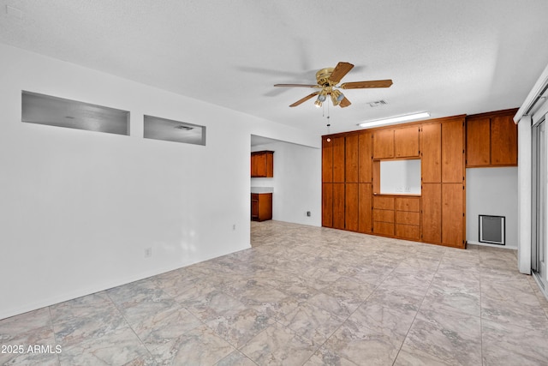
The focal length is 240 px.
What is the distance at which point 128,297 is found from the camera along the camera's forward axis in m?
2.73

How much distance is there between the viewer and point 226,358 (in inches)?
69.9

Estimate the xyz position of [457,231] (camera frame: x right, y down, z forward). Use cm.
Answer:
(363, 96, 475)

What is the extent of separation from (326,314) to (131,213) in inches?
105

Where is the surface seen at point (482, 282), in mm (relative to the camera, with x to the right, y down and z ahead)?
(2732, 1301, 3146)

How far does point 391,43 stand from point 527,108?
2.35 m

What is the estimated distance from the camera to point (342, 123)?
541 cm

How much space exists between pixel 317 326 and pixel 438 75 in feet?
10.3

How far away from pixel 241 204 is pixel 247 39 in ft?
9.64

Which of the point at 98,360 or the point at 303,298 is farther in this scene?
the point at 303,298

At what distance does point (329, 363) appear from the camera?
5.68 ft

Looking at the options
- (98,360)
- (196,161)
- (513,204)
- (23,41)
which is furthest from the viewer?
(513,204)

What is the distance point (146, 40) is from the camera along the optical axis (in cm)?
226

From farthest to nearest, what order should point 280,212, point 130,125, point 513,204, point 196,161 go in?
point 280,212
point 513,204
point 196,161
point 130,125

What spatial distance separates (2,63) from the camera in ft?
7.59

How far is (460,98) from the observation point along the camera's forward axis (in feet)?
12.2

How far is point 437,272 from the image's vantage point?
3496mm

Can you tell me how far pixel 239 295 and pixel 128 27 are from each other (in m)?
2.85

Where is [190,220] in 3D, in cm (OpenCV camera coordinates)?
(-132, 59, 378)

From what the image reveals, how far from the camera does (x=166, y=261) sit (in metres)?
3.50

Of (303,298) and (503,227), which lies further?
(503,227)

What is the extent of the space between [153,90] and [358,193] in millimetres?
4911

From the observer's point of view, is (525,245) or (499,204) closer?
(525,245)
